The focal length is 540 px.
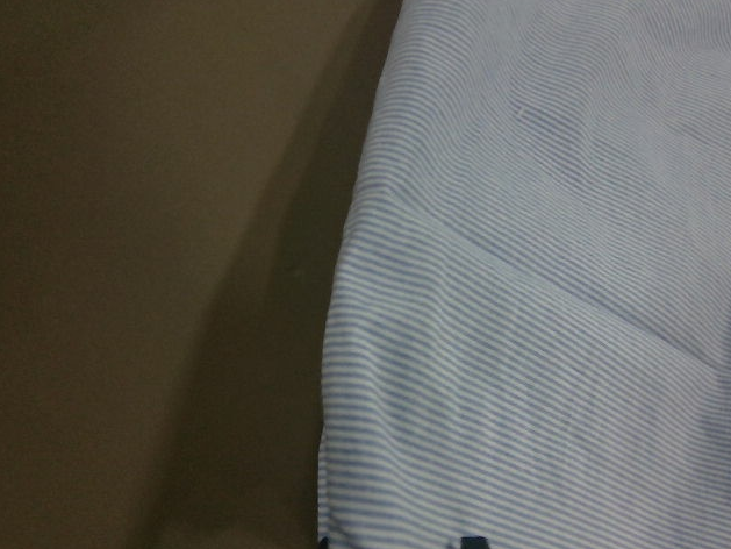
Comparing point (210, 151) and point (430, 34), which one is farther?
point (430, 34)

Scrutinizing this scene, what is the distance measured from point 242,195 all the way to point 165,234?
0.090 feet

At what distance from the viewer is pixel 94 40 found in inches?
6.52

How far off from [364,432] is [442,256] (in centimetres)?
6.4

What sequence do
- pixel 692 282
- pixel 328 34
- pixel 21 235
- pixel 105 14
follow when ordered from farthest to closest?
1. pixel 692 282
2. pixel 328 34
3. pixel 105 14
4. pixel 21 235

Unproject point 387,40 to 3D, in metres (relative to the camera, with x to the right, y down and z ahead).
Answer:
(0.009, -0.093, 0.215)

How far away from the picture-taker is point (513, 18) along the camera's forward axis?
0.233m

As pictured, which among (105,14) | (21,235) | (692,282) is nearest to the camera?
(21,235)

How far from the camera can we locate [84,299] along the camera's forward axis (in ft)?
0.499

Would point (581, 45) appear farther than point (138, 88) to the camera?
Yes

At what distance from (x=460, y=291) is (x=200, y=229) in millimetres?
87

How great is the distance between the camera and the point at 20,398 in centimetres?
14.1

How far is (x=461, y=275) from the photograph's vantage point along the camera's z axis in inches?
7.27

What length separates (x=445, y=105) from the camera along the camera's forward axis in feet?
0.658

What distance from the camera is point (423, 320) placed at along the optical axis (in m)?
0.173

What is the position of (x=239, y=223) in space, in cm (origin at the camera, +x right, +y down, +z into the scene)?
(-4.1, -1.6, 17.5)

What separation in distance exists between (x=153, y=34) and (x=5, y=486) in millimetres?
138

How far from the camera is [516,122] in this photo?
0.723 ft

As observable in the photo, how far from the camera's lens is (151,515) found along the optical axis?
0.149 meters

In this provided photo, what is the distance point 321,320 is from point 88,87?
0.101 m

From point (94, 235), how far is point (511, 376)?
14.0 centimetres

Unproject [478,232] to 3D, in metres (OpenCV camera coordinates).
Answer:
(0.041, -0.015, 0.194)

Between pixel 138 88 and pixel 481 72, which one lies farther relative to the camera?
pixel 481 72
